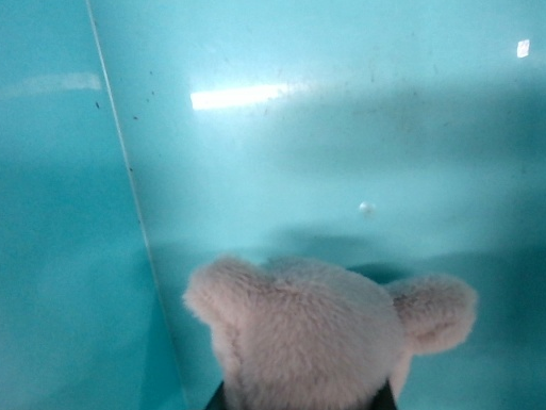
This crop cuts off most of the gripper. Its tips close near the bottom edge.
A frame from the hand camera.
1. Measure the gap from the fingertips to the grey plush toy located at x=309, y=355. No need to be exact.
It measures 0.04 m.
